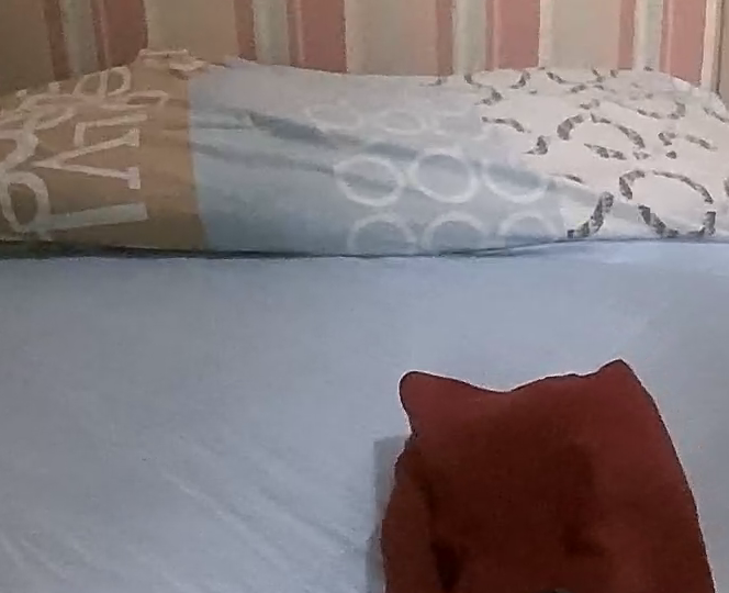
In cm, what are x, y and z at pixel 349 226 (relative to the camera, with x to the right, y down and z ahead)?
(-1.8, -9.2, 88.9)

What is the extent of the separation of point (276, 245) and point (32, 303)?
0.33 m

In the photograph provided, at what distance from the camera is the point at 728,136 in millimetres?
1151

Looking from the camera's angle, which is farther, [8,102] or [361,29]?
[361,29]

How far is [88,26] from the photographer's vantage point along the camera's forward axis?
164.4cm

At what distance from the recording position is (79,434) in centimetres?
55.0

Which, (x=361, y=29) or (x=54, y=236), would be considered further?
(x=361, y=29)

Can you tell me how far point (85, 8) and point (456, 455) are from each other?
168.5 centimetres

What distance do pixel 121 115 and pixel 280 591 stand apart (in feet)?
2.56

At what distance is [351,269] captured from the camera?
87.1 cm

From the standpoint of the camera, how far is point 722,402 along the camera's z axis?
0.62 m

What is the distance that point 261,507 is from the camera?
484mm

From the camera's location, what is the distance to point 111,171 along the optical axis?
0.88m

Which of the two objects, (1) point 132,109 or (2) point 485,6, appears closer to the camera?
(1) point 132,109

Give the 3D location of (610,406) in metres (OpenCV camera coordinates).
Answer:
(0.192, 0.078, 0.493)

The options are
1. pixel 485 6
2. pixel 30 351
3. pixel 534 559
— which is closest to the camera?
pixel 534 559

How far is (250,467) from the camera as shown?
1.720ft

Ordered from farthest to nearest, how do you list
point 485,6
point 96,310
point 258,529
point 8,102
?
1. point 485,6
2. point 8,102
3. point 96,310
4. point 258,529

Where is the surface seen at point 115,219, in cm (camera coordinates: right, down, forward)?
(-33.3, -11.2, 87.4)

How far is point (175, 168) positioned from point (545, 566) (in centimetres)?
70.6

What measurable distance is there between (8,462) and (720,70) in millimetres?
1989

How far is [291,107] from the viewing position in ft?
3.30

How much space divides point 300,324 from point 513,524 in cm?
38.9
